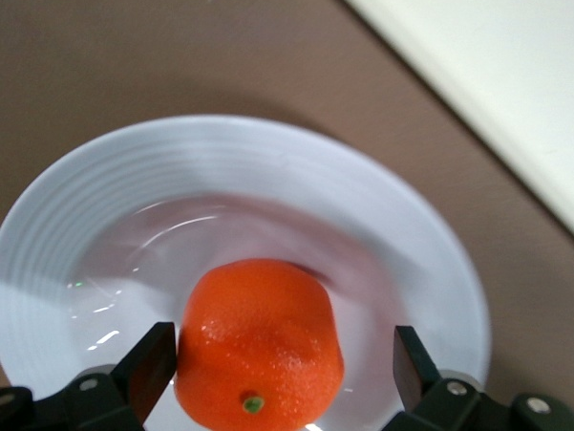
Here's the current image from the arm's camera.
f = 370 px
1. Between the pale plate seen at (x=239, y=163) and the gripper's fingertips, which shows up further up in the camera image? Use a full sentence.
The pale plate seen at (x=239, y=163) is further up in the camera image.
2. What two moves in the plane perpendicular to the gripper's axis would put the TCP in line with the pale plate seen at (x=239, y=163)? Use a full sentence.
Along its own axes, the gripper should go toward the pale plate seen at (x=239, y=163) by 15mm left and 80mm up.
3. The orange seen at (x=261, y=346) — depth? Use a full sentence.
The z-distance from the camera to the orange seen at (x=261, y=346) is 127mm.
